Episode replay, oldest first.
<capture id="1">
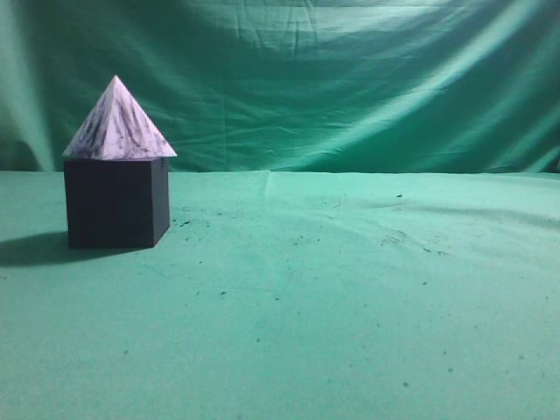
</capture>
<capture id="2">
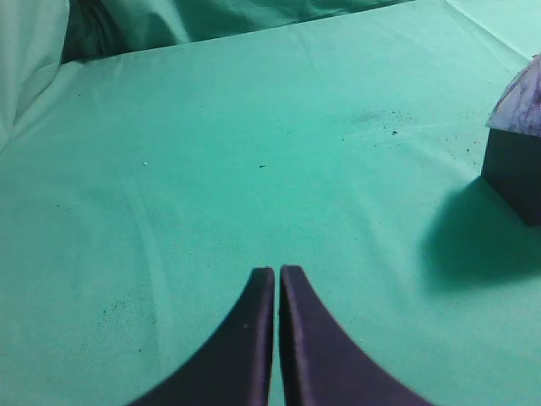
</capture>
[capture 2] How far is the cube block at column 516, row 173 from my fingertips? ~242 millimetres
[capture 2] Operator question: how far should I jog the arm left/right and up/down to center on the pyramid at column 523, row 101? right 156 millimetres; up 29 millimetres
